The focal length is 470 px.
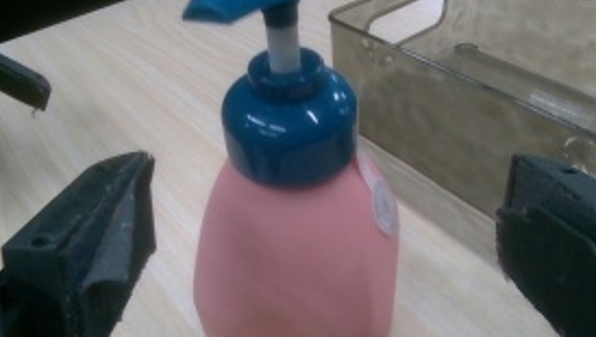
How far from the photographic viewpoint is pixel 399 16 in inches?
17.52

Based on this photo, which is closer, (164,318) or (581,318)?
(581,318)

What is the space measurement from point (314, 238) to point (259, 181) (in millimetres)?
22

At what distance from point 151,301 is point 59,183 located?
12.0 centimetres

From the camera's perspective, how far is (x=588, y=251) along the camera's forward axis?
0.07 metres

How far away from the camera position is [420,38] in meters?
0.35

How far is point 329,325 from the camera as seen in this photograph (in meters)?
0.14

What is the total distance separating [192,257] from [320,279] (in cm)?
13.3

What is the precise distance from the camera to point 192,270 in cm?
24.7

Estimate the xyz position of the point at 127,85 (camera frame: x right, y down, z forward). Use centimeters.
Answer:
(-14.3, -6.9, 38.7)

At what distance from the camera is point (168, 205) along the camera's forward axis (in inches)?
11.11

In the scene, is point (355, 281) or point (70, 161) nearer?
point (355, 281)

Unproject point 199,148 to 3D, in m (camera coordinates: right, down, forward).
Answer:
(-0.067, -0.013, 0.319)

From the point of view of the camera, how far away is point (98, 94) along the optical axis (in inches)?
14.92

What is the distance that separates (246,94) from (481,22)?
30.9cm

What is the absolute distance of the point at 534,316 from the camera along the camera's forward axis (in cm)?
21.7

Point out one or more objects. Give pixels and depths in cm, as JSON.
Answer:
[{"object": "bottle", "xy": [294, 255], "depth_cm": 13.4}]

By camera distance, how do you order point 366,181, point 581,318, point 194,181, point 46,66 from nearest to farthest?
point 581,318, point 366,181, point 194,181, point 46,66
